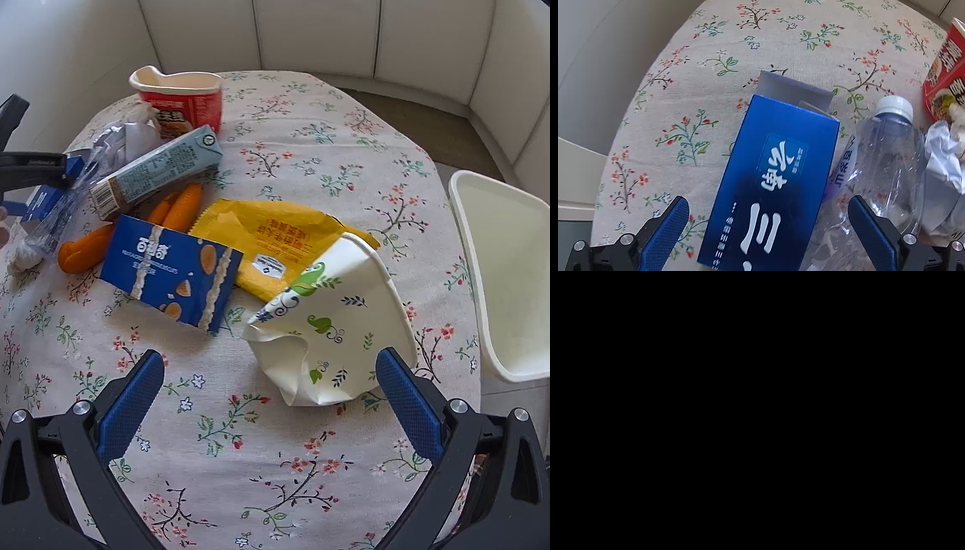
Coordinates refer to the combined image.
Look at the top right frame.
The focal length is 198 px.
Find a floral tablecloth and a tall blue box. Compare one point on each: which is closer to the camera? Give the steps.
Floral tablecloth: at (769, 31), depth ≈ 17.5 cm
Tall blue box: at (772, 191), depth ≈ 10.2 cm
Compare the depths: 10.2 < 17.5
Closer to the camera: tall blue box
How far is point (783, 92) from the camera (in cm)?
15.4
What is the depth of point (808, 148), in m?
0.11
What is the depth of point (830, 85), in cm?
15.6
